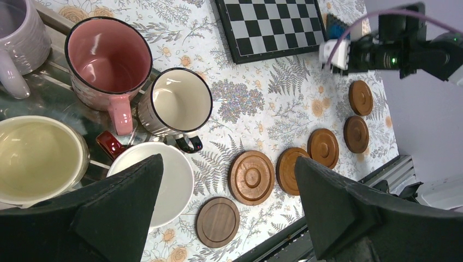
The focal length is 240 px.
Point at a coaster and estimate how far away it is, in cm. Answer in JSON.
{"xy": [251, 176], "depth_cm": 47.4}
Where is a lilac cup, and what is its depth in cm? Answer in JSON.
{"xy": [24, 38], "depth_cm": 25.3}
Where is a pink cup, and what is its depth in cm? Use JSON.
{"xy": [106, 48], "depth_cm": 31.7}
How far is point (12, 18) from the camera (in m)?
0.296
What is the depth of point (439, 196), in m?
0.514
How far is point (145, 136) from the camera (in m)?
0.379
